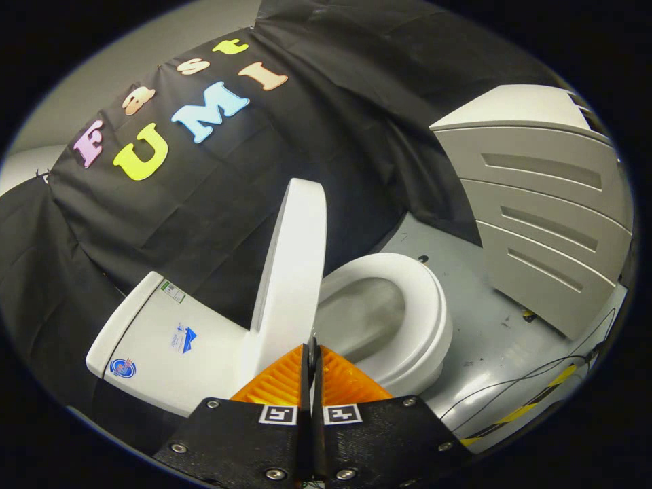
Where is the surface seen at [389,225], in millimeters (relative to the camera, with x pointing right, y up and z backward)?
(435, 147, -1453)

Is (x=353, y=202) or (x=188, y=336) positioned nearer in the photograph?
(x=188, y=336)

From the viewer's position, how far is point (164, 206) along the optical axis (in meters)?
0.999

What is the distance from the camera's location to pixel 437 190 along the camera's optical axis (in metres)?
1.131

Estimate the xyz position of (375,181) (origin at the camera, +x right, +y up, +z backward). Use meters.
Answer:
(0.326, 0.465, -1.339)

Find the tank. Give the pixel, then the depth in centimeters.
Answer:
[166, 339], 31.5 centimeters

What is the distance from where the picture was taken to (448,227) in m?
1.120

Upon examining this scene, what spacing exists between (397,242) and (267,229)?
2.541 ft

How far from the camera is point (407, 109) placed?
2.743ft

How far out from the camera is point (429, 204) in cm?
125.7

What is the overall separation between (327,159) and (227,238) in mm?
782

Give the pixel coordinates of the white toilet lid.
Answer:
(294, 265)

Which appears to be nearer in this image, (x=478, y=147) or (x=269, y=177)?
(x=478, y=147)

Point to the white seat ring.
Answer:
(418, 305)

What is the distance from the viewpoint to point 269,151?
1105 mm

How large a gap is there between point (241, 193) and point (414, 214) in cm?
109.4

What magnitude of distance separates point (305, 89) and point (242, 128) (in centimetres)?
50.5

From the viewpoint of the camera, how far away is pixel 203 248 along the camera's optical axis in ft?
3.727

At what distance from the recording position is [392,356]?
0.277 m

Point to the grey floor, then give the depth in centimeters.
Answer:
(485, 339), 50.7 centimeters

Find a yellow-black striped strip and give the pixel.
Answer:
(519, 411)

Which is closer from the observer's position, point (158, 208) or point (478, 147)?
point (478, 147)
